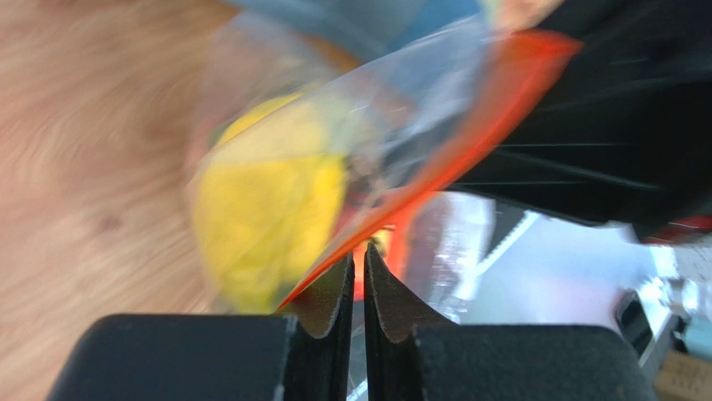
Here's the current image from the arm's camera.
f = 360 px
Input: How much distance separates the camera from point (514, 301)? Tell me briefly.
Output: Roughly 52.9 cm.
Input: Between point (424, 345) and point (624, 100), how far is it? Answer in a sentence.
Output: My estimate is 9.2 cm.
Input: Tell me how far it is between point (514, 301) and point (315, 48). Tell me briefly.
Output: Close to 43.7 cm.
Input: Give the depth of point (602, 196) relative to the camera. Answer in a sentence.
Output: It's 11.9 cm away.
